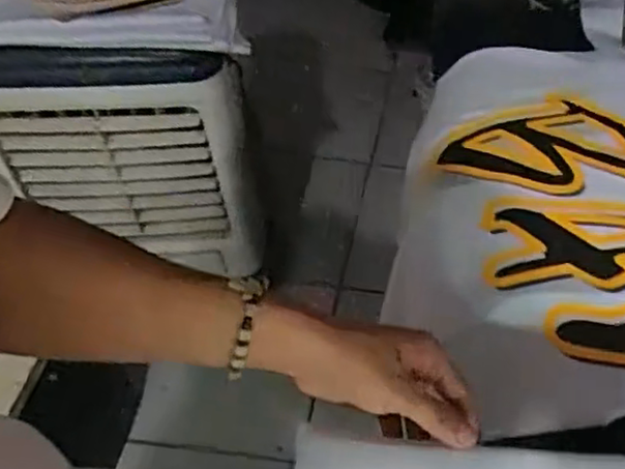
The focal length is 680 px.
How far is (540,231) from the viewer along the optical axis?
62.2cm

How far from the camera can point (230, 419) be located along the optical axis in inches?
55.52

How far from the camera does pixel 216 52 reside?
954 millimetres

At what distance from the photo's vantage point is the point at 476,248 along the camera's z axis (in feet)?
2.062

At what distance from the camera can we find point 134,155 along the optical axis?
1.130 m

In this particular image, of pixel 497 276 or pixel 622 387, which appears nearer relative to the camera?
pixel 622 387

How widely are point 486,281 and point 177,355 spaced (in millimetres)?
278

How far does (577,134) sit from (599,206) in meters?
0.094

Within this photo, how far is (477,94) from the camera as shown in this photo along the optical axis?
75.5 cm

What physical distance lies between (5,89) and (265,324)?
2.323 feet

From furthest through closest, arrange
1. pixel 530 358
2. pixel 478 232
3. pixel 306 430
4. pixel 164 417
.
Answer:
pixel 164 417
pixel 478 232
pixel 530 358
pixel 306 430

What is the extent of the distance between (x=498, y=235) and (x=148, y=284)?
0.329 m

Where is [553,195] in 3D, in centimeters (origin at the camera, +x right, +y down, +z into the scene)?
(23.7, -3.8, 64.4)

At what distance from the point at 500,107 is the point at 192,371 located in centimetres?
92.9

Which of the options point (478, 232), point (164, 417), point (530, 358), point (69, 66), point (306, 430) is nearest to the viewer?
point (306, 430)

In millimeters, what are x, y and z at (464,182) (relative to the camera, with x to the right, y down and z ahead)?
(154, -52, 676)

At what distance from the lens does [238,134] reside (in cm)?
117.0

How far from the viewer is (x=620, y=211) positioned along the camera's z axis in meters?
0.623

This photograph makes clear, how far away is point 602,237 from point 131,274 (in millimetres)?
414

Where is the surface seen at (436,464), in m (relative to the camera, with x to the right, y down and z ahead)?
(0.087, 0.156, 0.477)

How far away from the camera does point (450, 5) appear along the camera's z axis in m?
1.118

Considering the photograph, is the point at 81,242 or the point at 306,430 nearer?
the point at 81,242

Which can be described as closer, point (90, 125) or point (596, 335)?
point (596, 335)
